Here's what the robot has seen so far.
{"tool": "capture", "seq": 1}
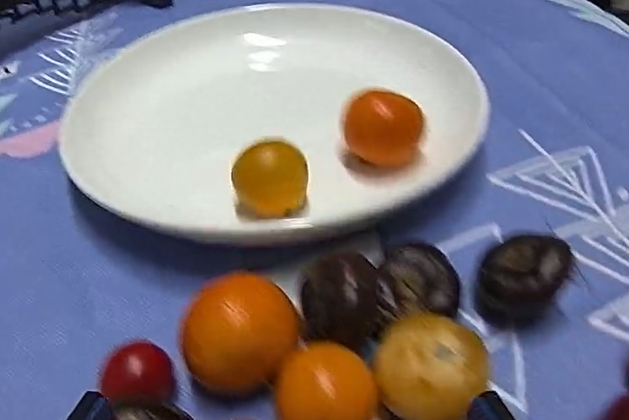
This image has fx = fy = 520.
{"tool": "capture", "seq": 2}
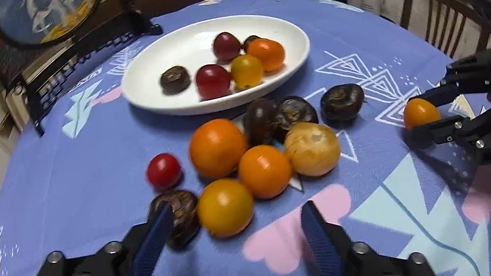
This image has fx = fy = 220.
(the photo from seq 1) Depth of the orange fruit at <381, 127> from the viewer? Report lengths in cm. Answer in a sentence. The orange fruit at <381, 127> appears at a camera distance of 25.1cm.
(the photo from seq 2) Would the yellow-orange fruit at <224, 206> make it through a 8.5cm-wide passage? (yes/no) Yes
